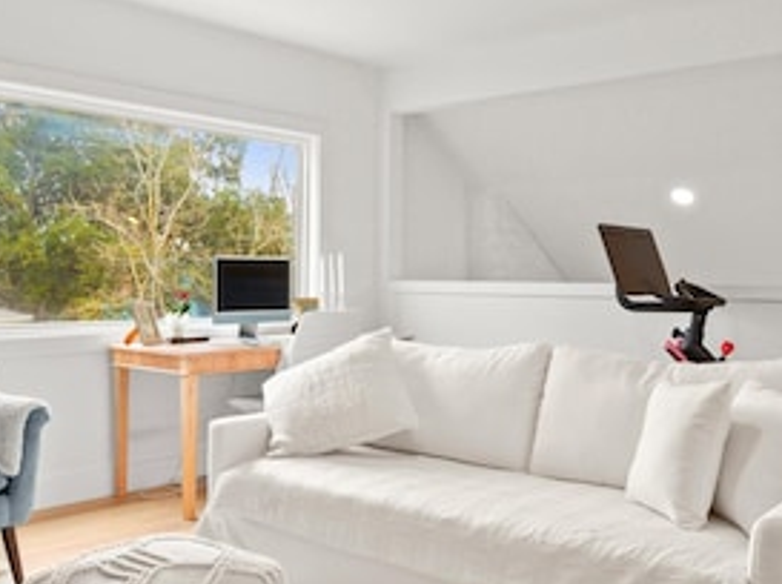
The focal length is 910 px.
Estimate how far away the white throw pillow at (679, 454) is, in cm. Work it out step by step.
Opposite edges: (712, 381), (679, 528)
True size ≈ 40.4 cm
Size in pixels = √((712 - 679)² + (528 - 381)²) = 151 px
Distance = focal length × true size / size in pixels = 910 × 40.4 / 151 = 243.5 cm
